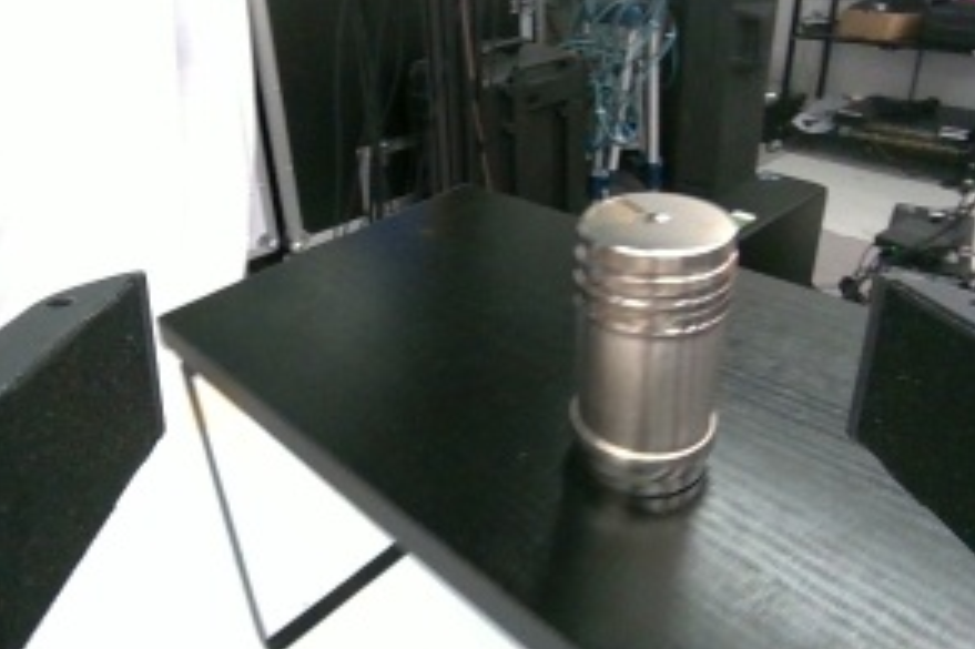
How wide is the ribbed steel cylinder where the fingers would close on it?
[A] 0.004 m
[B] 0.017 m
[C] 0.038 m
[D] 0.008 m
C

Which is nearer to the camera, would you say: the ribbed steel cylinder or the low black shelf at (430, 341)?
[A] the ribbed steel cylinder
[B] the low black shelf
A

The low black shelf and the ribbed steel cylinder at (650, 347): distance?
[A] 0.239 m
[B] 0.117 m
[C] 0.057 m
B

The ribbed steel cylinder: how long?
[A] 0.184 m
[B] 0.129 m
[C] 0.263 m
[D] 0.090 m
D

